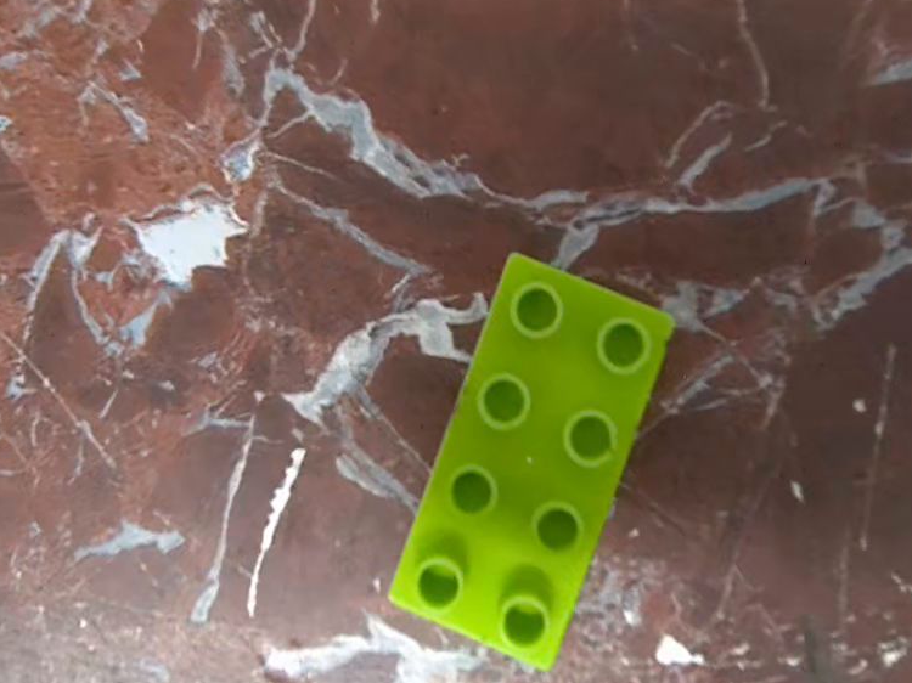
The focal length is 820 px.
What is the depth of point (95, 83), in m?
0.167
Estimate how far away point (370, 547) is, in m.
0.160
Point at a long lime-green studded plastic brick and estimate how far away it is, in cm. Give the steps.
Position in the image: (568, 357)
Opposite edges: (447, 432), (614, 492)
Apparent span = √((614 - 447)² + (492 - 432)²) = 177 px
Real span ≈ 3.2 cm
Distance from the camera = focal length × real span / apparent span = 820 × 3.2 / 177 = 14.8 cm
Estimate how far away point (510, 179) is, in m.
0.160
